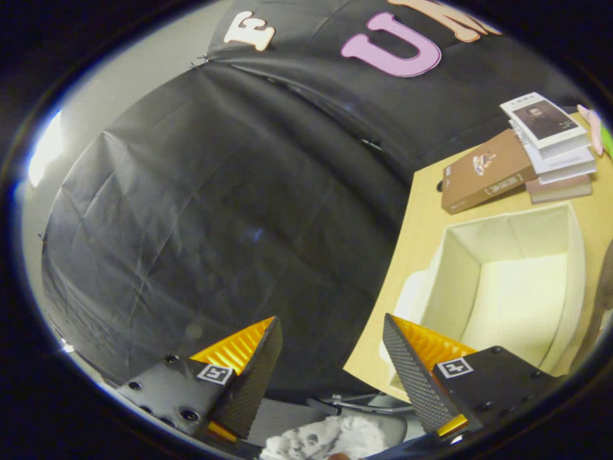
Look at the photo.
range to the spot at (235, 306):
61 centimetres.
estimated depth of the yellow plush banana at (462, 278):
Not found.
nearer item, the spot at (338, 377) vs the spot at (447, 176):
The spot at (447, 176).
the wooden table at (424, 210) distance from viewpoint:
61 centimetres.
